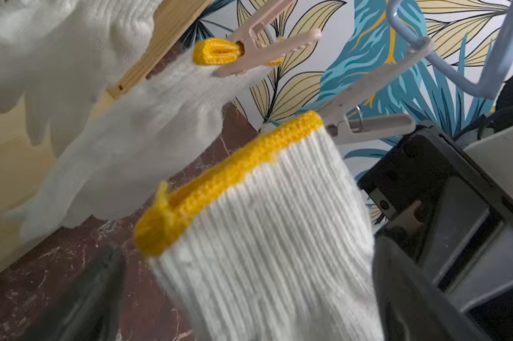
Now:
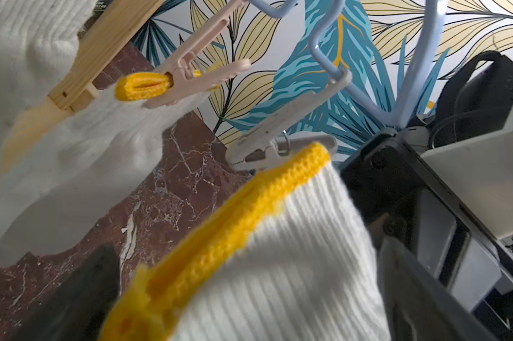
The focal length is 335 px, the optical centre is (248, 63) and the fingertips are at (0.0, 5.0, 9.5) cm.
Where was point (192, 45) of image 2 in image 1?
[261, 17]
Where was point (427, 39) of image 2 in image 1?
out of view
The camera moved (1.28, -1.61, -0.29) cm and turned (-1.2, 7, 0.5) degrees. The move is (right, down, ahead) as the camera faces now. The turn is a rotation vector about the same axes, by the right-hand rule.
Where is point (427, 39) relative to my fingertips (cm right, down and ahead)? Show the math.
Match in image 1: out of view, so can't triangulate
Depth by eye ~ 15.2 cm
Right of the camera = (x - centre x) * depth / focal length = (427 - 248) * 15.2 / 335 = 8.1 cm
Down from the camera = (y - centre y) * depth / focal length = (39 - 63) * 15.2 / 335 = -1.1 cm
From the fingertips = (right, down, depth) - fingertips = (8.1, -1.1, 15.2) - (0.0, 5.0, 9.5) = (8.1, -6.1, 5.7) cm
Would closing now pinch that exact spot? no
